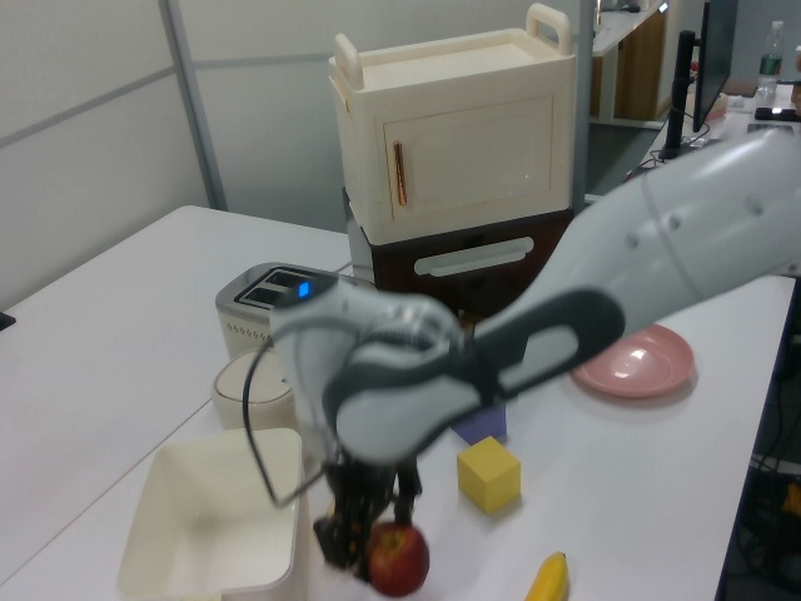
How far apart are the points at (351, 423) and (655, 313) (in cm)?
24.8
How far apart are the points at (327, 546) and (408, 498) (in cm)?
12.0
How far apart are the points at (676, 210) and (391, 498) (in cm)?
44.8
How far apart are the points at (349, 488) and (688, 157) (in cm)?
44.9
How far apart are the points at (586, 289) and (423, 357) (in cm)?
13.6
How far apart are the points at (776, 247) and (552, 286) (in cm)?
15.6
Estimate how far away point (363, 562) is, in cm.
82.0
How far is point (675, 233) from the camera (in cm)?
54.2
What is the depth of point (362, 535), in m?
0.803
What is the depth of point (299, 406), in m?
0.739
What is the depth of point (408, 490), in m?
0.875
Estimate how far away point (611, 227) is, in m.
0.562
